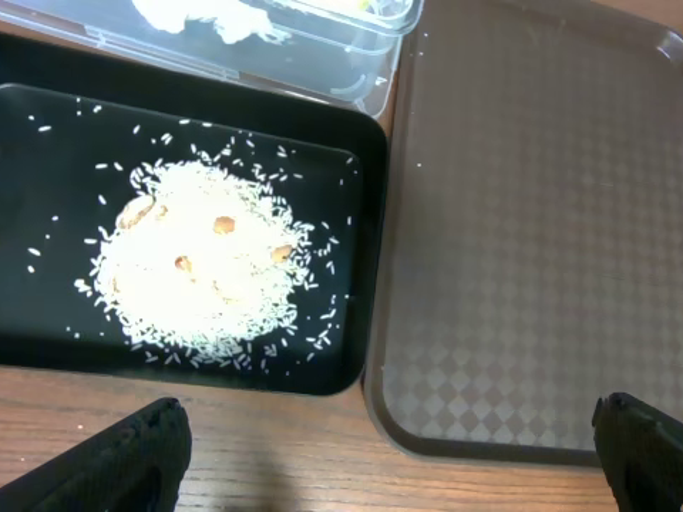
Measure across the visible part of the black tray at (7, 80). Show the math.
Real size: about 19.1 cm
Opposite edges: (132, 376), (162, 70)
Size in pixels = sqrt((162 - 132)^2 + (376 - 70)^2) = 307 px
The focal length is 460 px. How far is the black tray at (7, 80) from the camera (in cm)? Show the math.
Depth = focal length * real size / size in pixels = 460 * 19.1 / 307 = 28.6 cm
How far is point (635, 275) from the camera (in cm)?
38.2
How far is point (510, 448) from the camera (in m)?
0.32
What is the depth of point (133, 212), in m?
0.29
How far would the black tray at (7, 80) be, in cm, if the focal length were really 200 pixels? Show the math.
Depth = focal length * real size / size in pixels = 200 * 19.1 / 307 = 12.4 cm
